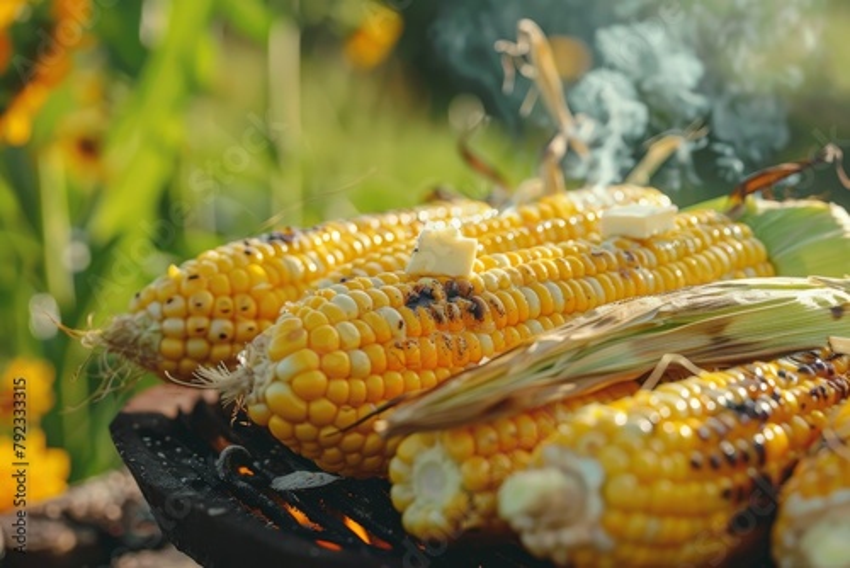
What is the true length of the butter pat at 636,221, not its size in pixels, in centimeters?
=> 2.8 centimeters
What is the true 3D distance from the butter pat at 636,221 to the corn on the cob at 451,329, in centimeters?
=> 9.6 centimeters
